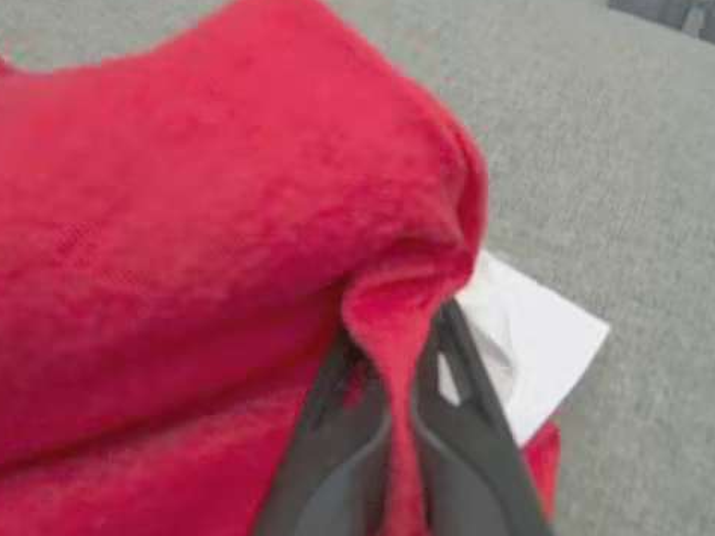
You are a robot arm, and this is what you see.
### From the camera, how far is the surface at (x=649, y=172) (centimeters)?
22.3 centimeters.

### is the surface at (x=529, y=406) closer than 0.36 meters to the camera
Yes.

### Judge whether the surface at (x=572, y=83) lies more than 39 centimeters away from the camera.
No.

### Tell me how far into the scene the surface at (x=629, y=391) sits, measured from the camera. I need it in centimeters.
17.3 centimeters.

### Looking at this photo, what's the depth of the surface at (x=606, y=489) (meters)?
0.159 meters.

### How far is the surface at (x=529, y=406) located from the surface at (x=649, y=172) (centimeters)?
10.6 centimeters.

